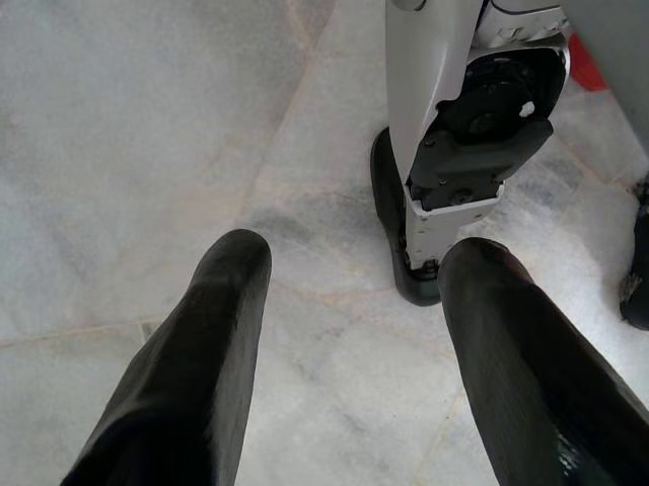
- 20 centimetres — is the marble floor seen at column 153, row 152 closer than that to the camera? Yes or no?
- no
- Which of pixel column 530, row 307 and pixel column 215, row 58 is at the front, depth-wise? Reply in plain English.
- The closer one is pixel column 530, row 307.
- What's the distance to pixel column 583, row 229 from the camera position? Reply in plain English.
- The depth is 47.4 centimetres.
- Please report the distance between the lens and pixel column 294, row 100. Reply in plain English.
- Looks like 45.3 centimetres.
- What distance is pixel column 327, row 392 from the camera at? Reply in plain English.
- It's roughly 49.8 centimetres from the lens.
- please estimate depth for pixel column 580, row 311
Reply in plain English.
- Depth: 48.5 centimetres.
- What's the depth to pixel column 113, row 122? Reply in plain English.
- About 46.0 centimetres.
